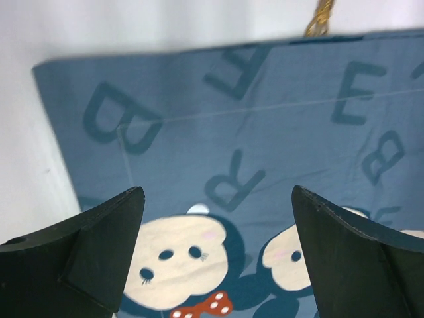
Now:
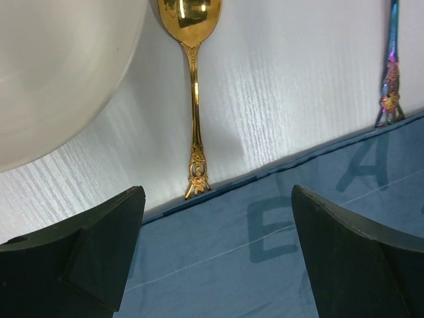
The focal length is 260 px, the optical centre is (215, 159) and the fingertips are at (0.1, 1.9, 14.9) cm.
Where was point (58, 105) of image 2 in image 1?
out of view
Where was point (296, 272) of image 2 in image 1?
[355, 146]
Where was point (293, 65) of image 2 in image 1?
out of view
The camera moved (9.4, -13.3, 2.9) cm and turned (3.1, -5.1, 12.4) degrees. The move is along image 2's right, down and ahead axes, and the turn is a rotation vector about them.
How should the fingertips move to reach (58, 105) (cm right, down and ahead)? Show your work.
Same point in image 1: out of view, so can't triangulate
Depth ≈ 14.4 cm
Right of the camera = (x - centre x) * depth / focal length = (58 - 215) * 14.4 / 260 = -8.7 cm
Down from the camera = (y - centre y) * depth / focal length = (105 - 159) * 14.4 / 260 = -3.0 cm
From the fingertips = (right, down, depth) - fingertips = (-8.7, -3.0, 14.4) - (0.1, 1.9, 14.9) = (-8.8, -4.9, -0.5) cm
Between the fingers? no
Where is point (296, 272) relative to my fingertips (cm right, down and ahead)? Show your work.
Same point in image 1: (355, 146)
Lens distortion: small
Without the rotation = (355, 146) rotated by (-3.1, 5.1, -12.4) degrees = (381, 126)
Shift in y = 126 - 272 = -146 px
Pixels from centre = 126 - 159 = -33 px
Depth = (focal length * move down - pixels from centre * move ahead) / shift = (260 * (-13.3) - (-33) * 2.9) / (-146) = (-3458 - (-95.7)) / (-146) = -3362.3 / (-146) = 23.0 cm
Right of the camera ≈ 7.3 cm
Down from the camera ≈ 10.1 cm
From the fingertips = (right, down, depth) - fingertips = (7.3, 10.1, 23.0) - (0.1, 1.9, 14.9) = (7.2, 8.2, 8.1) cm
Between the fingers? no
